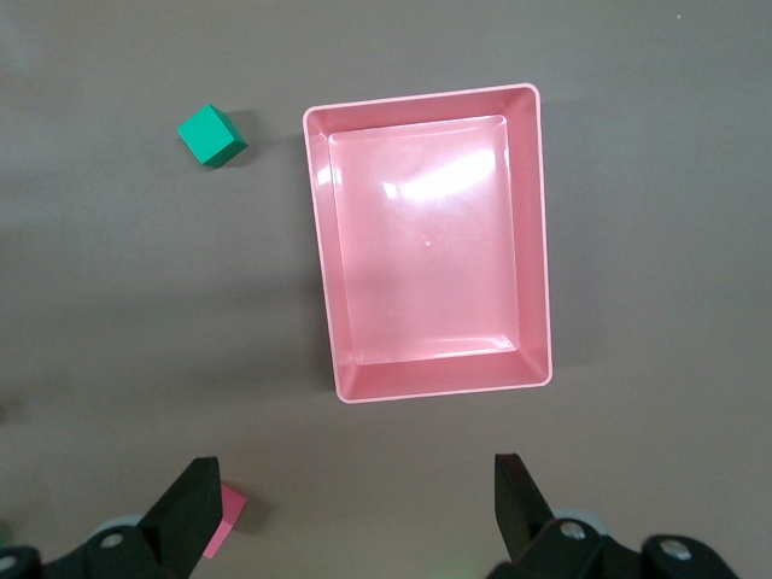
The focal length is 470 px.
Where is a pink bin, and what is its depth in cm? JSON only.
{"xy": [537, 241], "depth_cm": 50.8}
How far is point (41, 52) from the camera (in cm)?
56.0
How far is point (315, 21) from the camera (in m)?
0.548
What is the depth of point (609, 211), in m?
0.579
